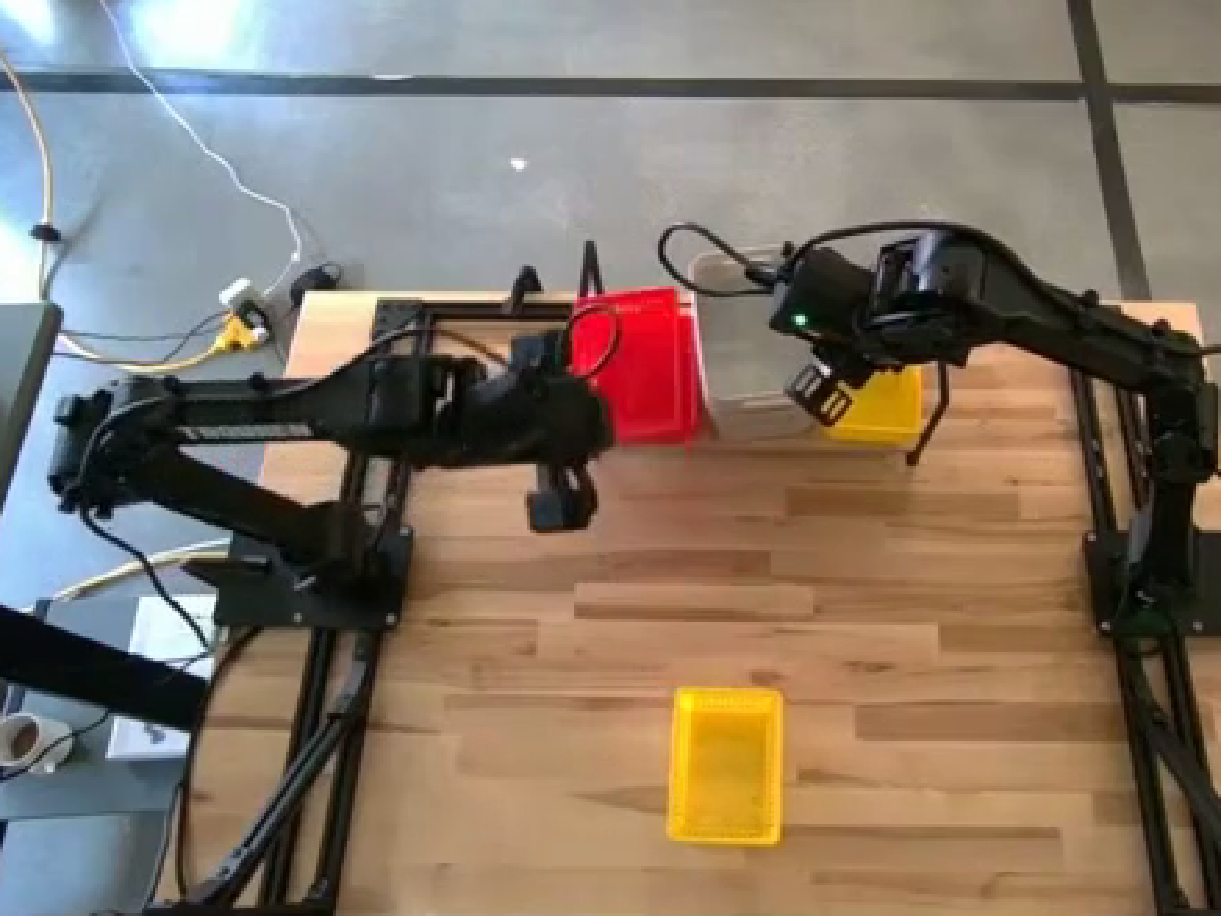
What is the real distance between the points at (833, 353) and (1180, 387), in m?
0.278
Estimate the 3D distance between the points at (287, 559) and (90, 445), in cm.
23.9
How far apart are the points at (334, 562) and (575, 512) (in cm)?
27.8
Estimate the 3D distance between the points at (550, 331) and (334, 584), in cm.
37.0
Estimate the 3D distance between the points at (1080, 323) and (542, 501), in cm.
48.1
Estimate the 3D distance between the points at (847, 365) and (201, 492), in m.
0.578
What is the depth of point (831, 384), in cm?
77.2
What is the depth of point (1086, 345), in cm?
62.4
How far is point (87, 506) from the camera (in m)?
0.695
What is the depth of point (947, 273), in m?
0.598
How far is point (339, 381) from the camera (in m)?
0.671
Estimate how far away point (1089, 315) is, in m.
0.631
